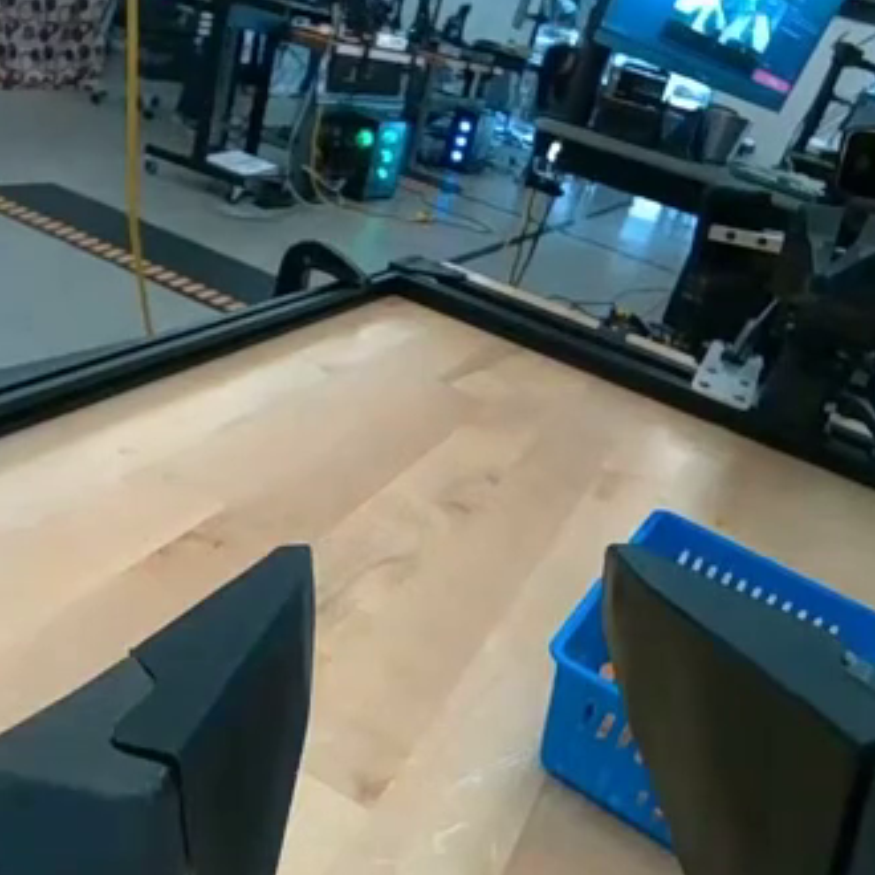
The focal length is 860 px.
What's the planar correction from the current tool axis to the blue basket at (589, 754)? Answer: 6.2 centimetres right and 14.7 centimetres down.
How far does the blue basket at (589, 754) lie from the point of view of this shot? Answer: Around 29.9 centimetres.
